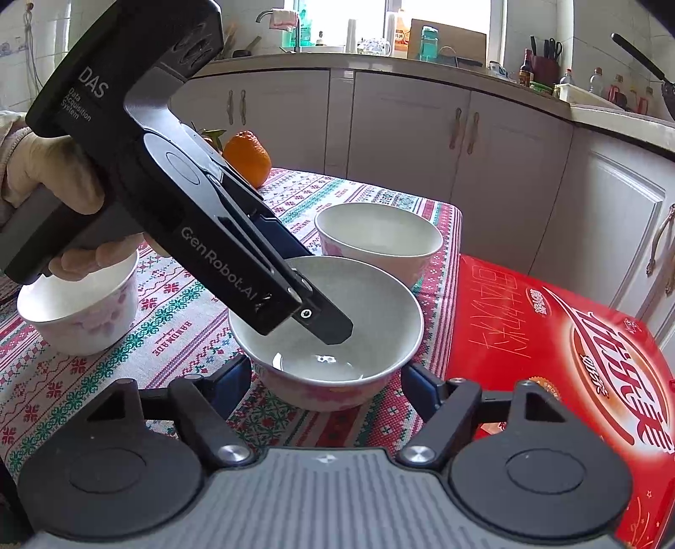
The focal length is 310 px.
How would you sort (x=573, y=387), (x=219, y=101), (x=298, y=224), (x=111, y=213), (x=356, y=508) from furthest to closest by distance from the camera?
(x=219, y=101), (x=298, y=224), (x=573, y=387), (x=111, y=213), (x=356, y=508)

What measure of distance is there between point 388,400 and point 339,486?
146 millimetres

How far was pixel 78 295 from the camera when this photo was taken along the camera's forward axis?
221 millimetres

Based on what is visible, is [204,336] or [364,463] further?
[204,336]

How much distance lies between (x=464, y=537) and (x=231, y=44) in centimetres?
193.9

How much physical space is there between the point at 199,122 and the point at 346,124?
641 millimetres

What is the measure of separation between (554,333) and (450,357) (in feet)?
0.45

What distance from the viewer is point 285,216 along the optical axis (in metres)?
0.40

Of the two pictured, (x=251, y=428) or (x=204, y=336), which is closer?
(x=251, y=428)

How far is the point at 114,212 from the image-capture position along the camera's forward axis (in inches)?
4.31

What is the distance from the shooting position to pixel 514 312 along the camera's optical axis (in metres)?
0.28

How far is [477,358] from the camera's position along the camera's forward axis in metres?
0.23

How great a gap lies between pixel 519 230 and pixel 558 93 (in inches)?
23.99

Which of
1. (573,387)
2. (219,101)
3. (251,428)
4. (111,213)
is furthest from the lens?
(219,101)

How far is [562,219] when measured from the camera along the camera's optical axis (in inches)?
30.80

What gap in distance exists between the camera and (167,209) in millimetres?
88

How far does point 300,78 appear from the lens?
0.92 metres

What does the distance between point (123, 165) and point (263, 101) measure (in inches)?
45.27

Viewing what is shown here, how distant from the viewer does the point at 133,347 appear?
20.2 cm

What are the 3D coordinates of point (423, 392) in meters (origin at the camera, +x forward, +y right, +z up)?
(0.114, 0.038, -0.040)

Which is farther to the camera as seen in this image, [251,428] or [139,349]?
[139,349]

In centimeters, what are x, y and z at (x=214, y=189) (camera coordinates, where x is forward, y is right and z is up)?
(11.5, -4.5, 4.0)

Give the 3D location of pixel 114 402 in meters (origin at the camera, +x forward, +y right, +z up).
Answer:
(0.071, -0.061, -0.032)
